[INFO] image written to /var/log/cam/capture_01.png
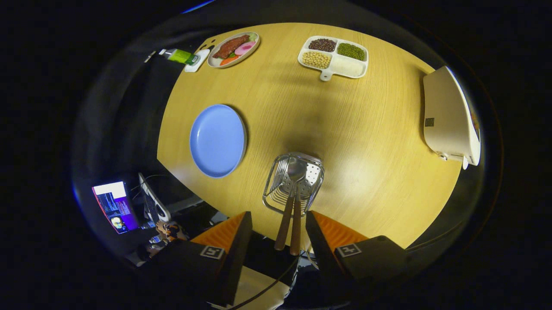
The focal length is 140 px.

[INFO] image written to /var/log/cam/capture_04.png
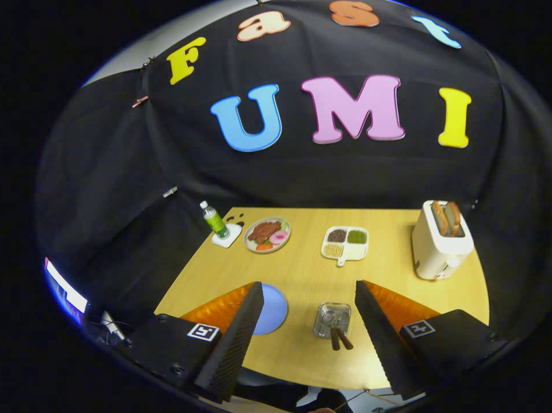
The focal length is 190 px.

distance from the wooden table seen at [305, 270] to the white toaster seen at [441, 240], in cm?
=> 41.5 centimeters
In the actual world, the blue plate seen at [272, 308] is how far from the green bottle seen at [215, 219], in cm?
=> 47.8 centimeters
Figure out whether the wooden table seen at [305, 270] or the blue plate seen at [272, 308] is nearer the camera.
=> The blue plate
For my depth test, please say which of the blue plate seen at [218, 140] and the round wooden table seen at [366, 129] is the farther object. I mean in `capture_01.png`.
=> The blue plate
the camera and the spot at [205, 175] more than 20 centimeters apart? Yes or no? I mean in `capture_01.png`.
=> Yes
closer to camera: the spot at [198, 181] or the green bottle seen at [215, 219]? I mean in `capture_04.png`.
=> The green bottle seen at [215, 219]
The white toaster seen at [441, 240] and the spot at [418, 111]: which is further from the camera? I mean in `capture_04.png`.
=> The spot at [418, 111]
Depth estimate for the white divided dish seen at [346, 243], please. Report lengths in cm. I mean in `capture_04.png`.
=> 59.5 centimeters
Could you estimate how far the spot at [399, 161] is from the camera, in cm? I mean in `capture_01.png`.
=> 21.3 centimeters
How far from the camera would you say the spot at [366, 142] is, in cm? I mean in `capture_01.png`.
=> 23.7 centimeters
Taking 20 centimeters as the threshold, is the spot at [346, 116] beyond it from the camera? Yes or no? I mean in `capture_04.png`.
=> Yes
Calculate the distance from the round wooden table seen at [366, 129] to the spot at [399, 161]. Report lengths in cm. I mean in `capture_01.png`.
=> 10.8 centimeters
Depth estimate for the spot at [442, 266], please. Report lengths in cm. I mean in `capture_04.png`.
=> 30.0 centimeters
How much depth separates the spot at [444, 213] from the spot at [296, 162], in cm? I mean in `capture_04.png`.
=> 43.2 centimeters
